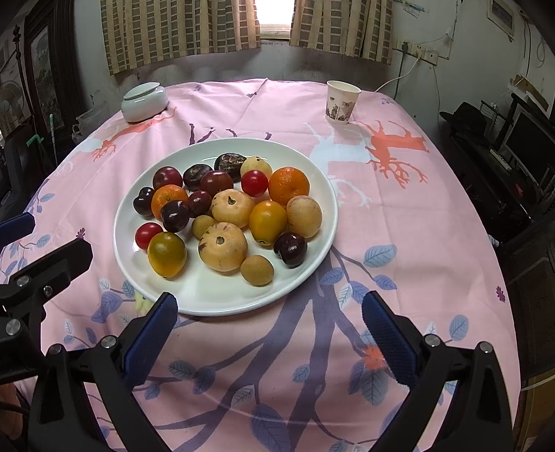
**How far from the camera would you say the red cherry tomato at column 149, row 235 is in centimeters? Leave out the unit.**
19.9

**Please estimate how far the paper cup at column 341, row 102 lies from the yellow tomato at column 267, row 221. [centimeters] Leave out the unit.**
32.8

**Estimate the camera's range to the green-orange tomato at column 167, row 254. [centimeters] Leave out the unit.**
18.2

